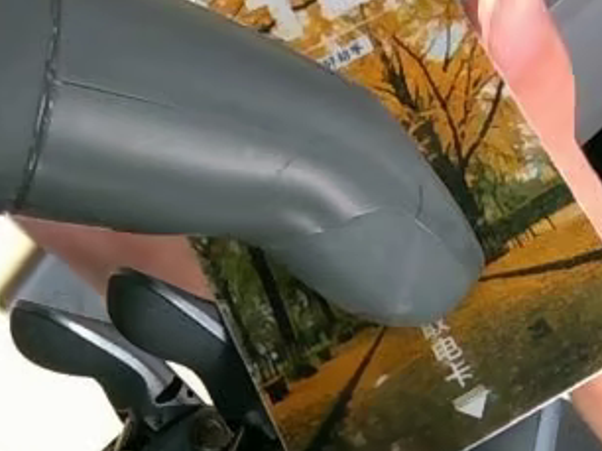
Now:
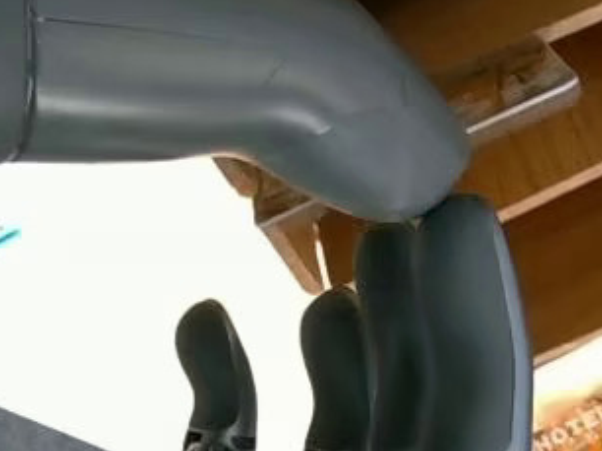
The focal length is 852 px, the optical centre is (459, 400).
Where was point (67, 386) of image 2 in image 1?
out of view
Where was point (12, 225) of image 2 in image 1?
out of view
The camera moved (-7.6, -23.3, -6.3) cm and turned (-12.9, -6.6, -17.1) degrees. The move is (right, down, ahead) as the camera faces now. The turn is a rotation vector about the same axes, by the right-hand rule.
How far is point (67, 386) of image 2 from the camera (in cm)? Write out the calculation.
Same point in image 1: out of view, so can't triangulate
Depth by eye ≈ 38.4 cm
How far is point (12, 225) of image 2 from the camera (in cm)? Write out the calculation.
Same point in image 1: out of view, so can't triangulate
Depth by eye ≈ 28.6 cm
